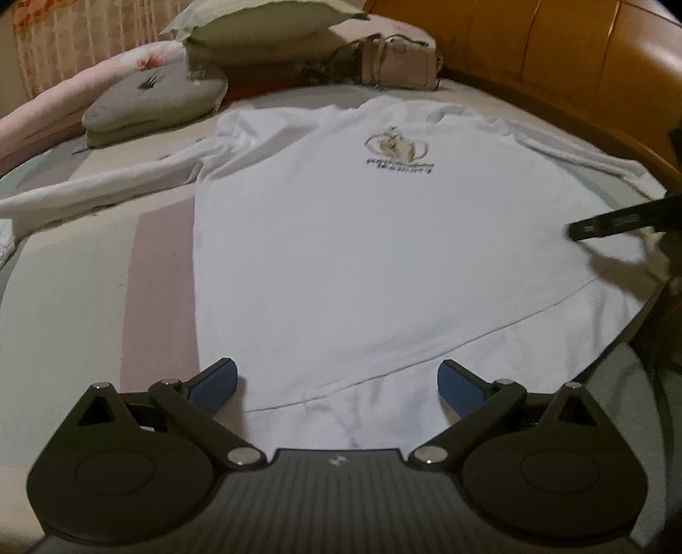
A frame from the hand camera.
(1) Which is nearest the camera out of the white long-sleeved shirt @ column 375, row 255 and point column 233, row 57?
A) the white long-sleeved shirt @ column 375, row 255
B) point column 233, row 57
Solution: A
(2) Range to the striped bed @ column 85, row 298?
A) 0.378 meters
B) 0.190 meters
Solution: B
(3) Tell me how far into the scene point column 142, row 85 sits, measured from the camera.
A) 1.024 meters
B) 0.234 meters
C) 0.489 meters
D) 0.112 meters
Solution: C
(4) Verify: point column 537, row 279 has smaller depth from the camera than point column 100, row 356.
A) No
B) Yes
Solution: A
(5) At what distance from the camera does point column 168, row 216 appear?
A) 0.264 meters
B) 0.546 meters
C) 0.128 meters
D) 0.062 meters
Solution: A
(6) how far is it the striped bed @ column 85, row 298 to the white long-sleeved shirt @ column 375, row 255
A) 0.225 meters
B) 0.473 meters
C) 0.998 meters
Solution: A
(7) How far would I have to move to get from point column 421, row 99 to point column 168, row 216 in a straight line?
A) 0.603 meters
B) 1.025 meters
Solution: A
